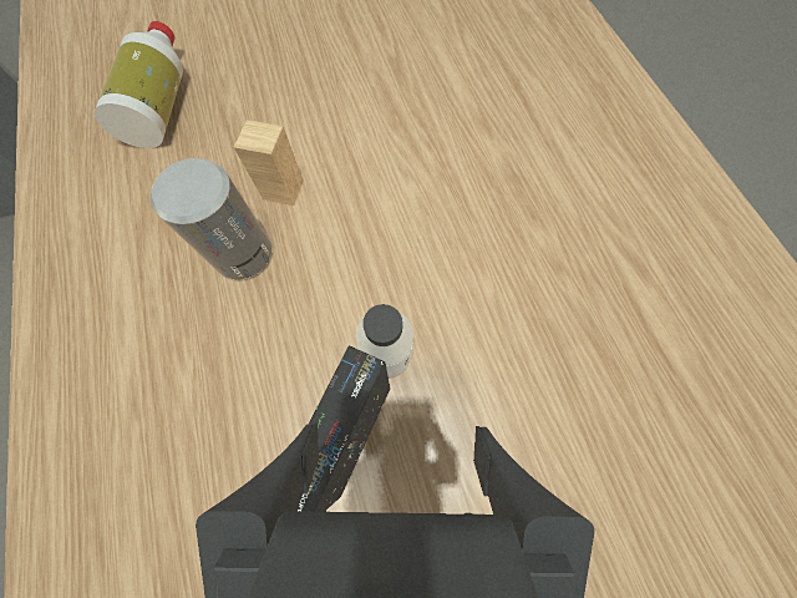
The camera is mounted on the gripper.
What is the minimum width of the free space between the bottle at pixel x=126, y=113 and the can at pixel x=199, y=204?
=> 155 millimetres
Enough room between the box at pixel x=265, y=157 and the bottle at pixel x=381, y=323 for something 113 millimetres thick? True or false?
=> True
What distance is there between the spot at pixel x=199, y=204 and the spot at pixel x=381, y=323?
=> 179 millimetres
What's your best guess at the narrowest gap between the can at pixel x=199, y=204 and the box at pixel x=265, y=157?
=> 41 millimetres
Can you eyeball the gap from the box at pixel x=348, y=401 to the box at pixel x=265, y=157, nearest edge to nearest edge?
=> 223 millimetres
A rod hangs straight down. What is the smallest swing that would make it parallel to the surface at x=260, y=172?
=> 0 deg
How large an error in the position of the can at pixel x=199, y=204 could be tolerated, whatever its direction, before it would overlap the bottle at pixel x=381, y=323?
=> 143 millimetres
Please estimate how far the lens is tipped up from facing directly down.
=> 21 deg
